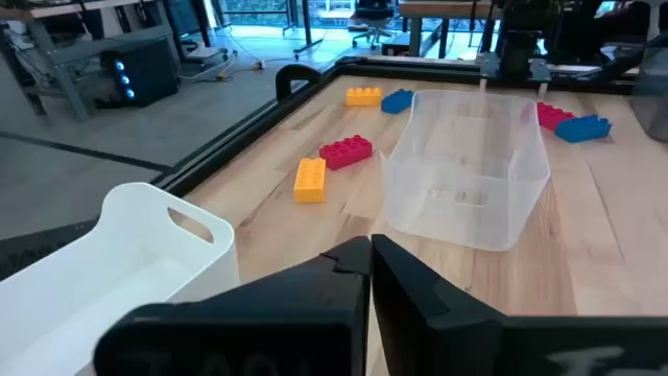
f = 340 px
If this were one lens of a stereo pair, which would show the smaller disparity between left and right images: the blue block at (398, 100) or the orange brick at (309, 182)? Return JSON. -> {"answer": "the blue block"}
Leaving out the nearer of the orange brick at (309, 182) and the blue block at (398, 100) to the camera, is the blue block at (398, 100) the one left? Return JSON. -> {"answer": "yes"}
